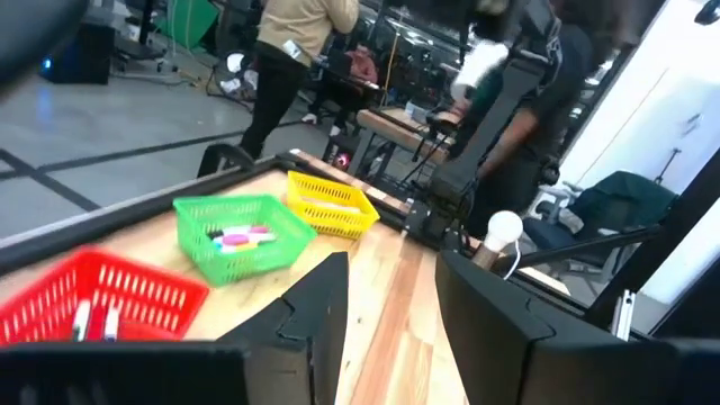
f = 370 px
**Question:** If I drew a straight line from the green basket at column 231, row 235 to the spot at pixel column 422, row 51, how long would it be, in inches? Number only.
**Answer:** 158

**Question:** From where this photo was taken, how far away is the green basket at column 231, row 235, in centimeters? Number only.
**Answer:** 49

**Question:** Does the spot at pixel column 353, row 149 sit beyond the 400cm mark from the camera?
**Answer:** No.

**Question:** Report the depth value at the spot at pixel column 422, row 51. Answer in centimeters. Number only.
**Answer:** 401

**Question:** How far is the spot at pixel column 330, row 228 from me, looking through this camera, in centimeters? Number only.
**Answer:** 63

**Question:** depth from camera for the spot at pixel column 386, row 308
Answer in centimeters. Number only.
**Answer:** 51

